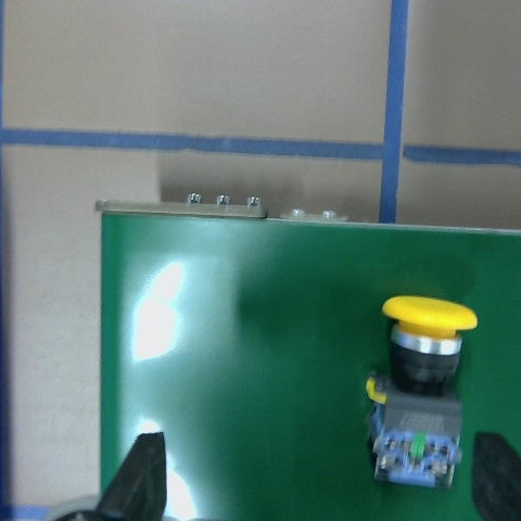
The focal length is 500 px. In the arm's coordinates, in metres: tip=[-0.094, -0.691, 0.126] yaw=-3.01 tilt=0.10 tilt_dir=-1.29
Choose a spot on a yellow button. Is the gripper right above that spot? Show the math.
Yellow button: at (420, 315)
Spot straight below the gripper: (315, 379)
Offset right in the picture ≈ 0.048 m
Offset up in the picture ≈ 0.032 m
Picture right, in the arm's axes = (cos(yaw), sin(yaw)) = (cos(-3.01), sin(-3.01)) = (-0.991, -0.131)
Picture up, in the arm's axes = (-sin(yaw), cos(yaw)) = (0.131, -0.991)
Move = offset right × picture right + offset up × picture up = 0.048 × (-0.991, -0.131) + 0.032 × (0.131, -0.991) = (-0.043, -0.038) m
Target = tip + move = (-0.094, -0.691) + (-0.043, -0.038) = (-0.137, -0.729) m
Distance to move = √((-0.043)² + (-0.038)²) = 0.057 m
Lined up (within 0.02 m)? 0.057 ≥ 0.02, so no
